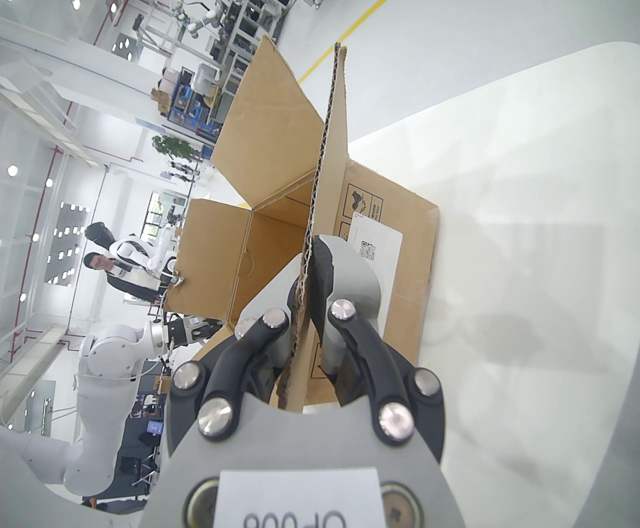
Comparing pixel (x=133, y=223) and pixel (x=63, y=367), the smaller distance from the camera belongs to pixel (x=63, y=367).
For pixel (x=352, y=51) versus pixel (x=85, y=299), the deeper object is pixel (x=85, y=299).
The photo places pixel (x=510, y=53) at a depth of 0.8 m.
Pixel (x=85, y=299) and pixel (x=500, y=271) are 7.3 m apart.
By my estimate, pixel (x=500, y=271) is 0.2 m from the camera.
